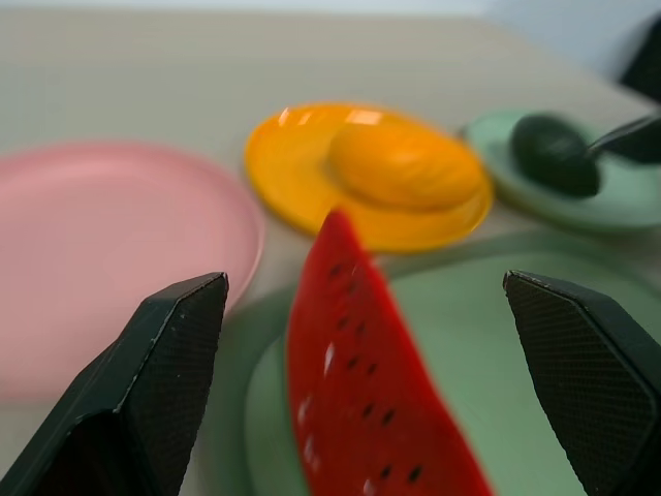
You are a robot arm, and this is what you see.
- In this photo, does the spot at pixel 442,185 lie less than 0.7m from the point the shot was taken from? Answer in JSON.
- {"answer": true}
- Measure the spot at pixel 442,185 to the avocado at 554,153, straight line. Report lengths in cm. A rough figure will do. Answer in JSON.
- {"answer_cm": 11}
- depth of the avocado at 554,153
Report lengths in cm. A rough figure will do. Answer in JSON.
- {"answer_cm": 34}
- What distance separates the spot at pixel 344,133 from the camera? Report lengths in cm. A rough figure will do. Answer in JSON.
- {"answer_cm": 31}
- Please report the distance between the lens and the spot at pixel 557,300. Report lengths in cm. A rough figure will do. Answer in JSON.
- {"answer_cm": 8}
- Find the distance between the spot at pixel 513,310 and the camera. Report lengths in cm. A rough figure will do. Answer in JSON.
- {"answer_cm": 10}
